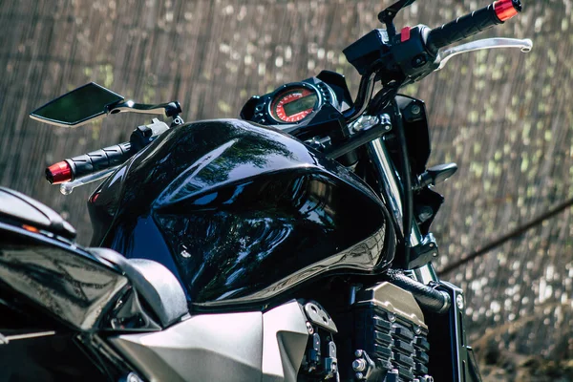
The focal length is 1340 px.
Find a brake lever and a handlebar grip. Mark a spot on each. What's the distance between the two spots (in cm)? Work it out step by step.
Brake lever: pixel (481, 46), depth: about 216.6 cm
Handlebar grip: pixel (88, 163), depth: about 221.1 cm
Gap across the image: about 67.2 cm
Depth gap = 221.1 - 216.6 = 4.5 cm
Distance = sqrt(gap across the image^2 + depth gap^2) = sqrt(67.2^2 + 4.5^2) = 67.4 cm
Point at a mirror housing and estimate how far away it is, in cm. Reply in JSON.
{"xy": [96, 107], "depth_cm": 220.4}
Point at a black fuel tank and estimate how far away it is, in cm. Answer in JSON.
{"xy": [241, 211], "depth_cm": 190.8}
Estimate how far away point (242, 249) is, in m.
1.885
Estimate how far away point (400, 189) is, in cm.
224.3
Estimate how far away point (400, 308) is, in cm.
209.5
